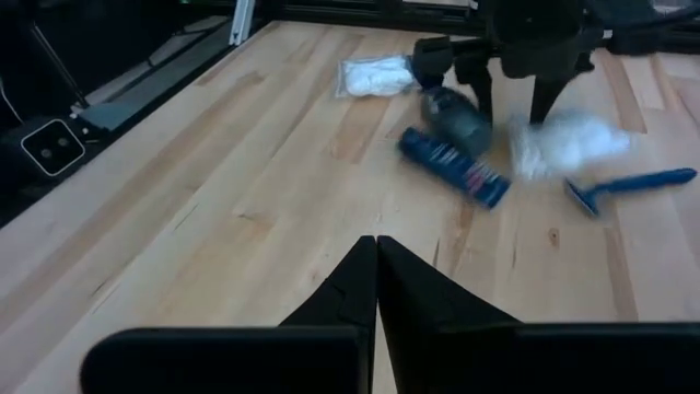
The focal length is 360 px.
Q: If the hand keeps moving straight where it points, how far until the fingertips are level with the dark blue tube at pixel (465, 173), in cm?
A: 20.0 centimetres
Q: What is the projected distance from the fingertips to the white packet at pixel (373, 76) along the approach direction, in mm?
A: 349 millimetres
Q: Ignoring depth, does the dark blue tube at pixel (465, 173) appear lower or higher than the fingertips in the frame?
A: higher
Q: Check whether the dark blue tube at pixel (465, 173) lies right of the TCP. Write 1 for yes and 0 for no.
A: 1
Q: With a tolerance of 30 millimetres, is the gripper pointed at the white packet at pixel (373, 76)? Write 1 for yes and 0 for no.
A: 0
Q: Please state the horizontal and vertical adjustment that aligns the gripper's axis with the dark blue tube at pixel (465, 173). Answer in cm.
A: right by 9.1 centimetres and down by 3.6 centimetres
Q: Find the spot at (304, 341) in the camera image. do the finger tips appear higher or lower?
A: higher
